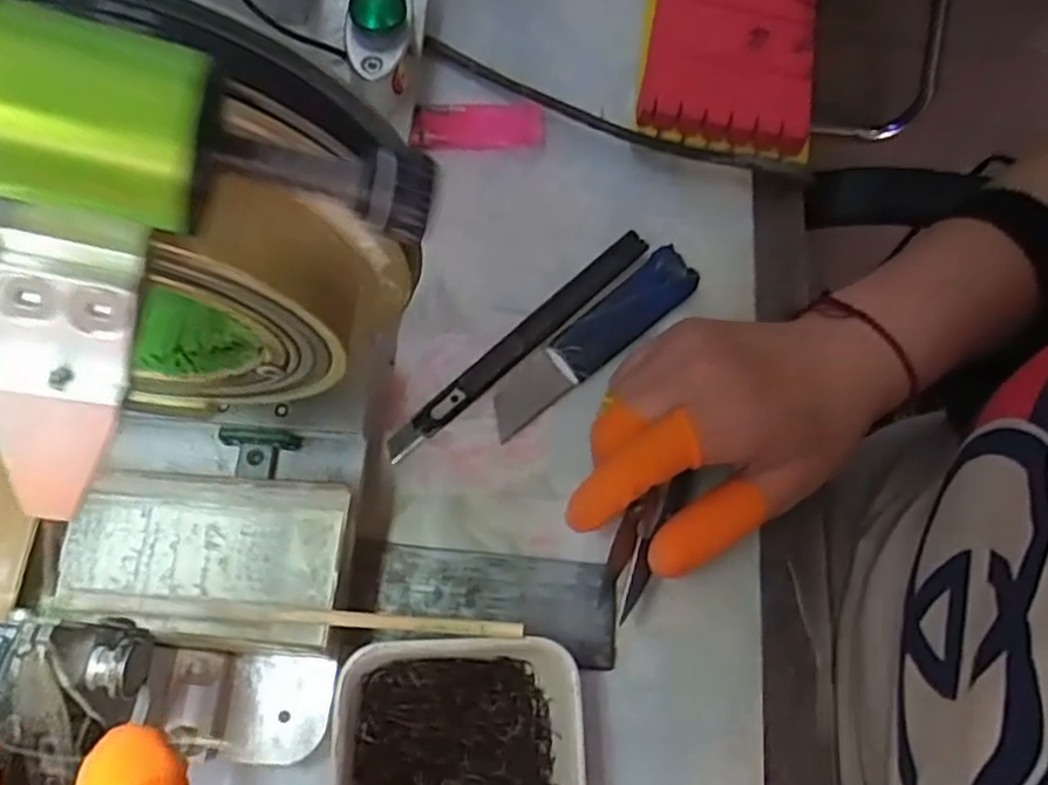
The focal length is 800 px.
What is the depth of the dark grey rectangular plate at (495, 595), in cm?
29.7
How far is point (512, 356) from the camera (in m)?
0.327
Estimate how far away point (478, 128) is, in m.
0.359
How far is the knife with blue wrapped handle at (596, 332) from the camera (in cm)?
33.0
